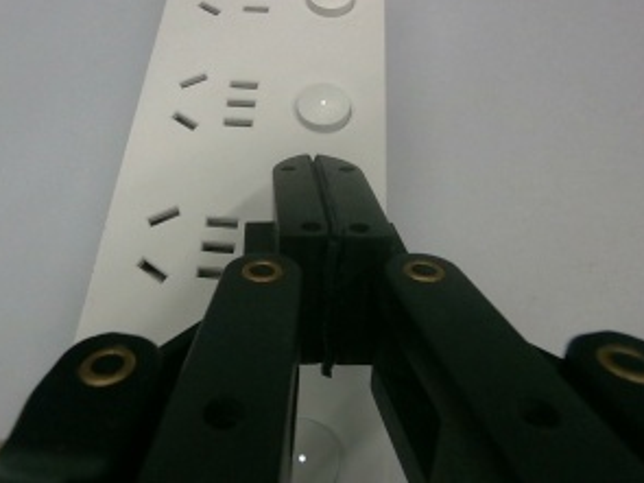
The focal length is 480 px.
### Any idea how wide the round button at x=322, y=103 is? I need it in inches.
0.6

